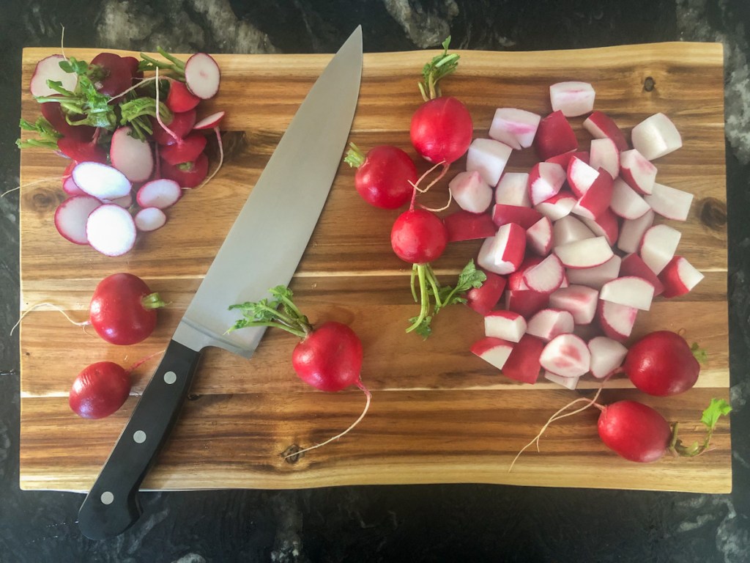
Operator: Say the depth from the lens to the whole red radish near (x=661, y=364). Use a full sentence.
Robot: The whole red radish near (x=661, y=364) has a depth from the camera of 38.5 cm.
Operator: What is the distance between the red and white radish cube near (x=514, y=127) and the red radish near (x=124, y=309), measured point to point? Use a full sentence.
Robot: As the crow flies, the red and white radish cube near (x=514, y=127) to the red radish near (x=124, y=309) is 25.0 cm.
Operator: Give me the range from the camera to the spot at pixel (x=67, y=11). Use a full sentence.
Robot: From the lens, the spot at pixel (x=67, y=11) is about 44.2 cm away.
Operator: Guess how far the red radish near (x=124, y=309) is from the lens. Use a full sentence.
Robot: Seen from the camera, the red radish near (x=124, y=309) lies at a depth of 38.9 cm.
